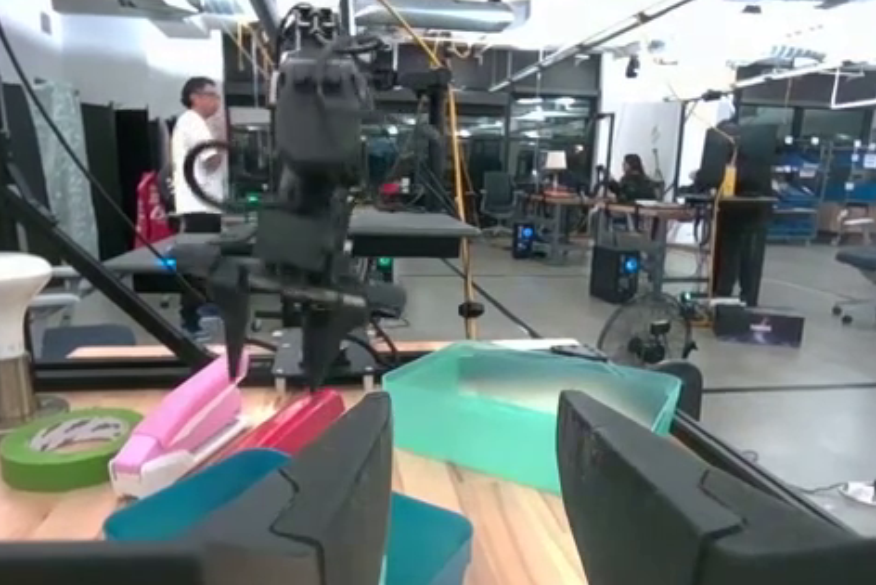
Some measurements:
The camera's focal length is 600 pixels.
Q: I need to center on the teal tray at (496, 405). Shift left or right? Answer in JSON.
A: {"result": "right"}
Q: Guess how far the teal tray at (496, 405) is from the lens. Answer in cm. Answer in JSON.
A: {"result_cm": 51.9}
